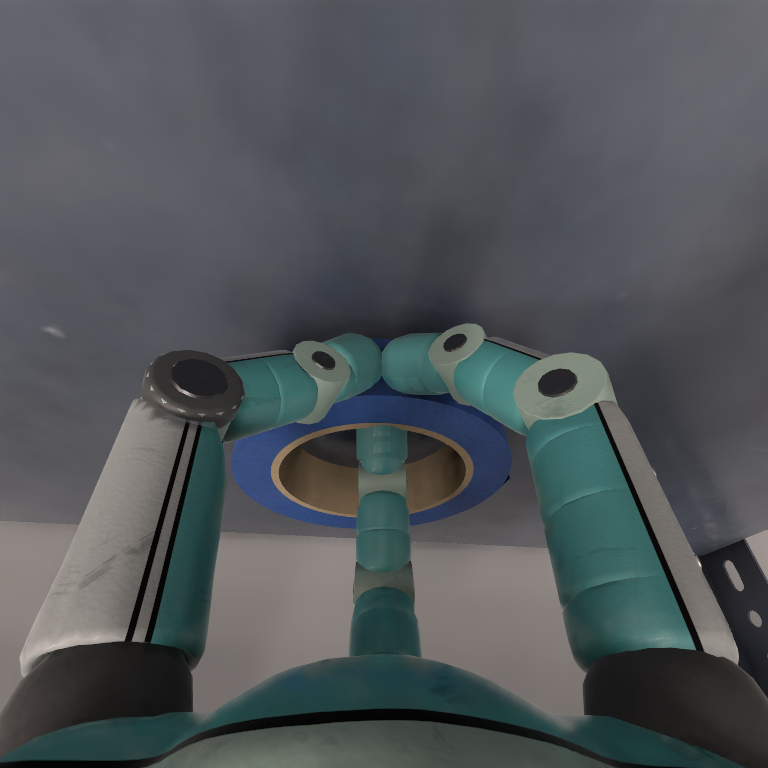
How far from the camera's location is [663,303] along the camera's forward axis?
5.58 inches

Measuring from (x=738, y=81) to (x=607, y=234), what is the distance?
1.58 inches

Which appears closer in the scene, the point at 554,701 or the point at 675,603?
the point at 675,603

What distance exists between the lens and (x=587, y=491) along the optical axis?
0.061 meters

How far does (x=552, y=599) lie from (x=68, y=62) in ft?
1.412

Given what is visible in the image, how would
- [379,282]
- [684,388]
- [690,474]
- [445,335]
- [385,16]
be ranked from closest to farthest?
[385,16], [445,335], [379,282], [684,388], [690,474]

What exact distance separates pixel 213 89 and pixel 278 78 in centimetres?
1.6

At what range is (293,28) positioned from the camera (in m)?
0.085

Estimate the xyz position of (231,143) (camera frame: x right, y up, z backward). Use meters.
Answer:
(-0.038, 0.060, -0.103)

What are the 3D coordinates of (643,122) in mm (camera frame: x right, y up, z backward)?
(63, 63, -98)

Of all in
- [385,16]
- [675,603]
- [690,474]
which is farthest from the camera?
[690,474]

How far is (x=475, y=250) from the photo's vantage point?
12.6 centimetres

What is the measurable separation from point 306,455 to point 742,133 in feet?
0.610

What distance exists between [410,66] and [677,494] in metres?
0.291

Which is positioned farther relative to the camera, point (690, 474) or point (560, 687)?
point (560, 687)

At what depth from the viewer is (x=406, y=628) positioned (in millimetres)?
107

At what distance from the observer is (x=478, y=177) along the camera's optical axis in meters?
0.109

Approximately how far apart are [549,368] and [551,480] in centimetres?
2.6

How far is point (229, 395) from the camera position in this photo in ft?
0.260

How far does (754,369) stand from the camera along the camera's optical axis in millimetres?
169

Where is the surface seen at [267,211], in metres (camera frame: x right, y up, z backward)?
(-0.033, 0.049, -0.117)

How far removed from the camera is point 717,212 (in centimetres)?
11.6

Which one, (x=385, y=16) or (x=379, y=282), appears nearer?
(x=385, y=16)
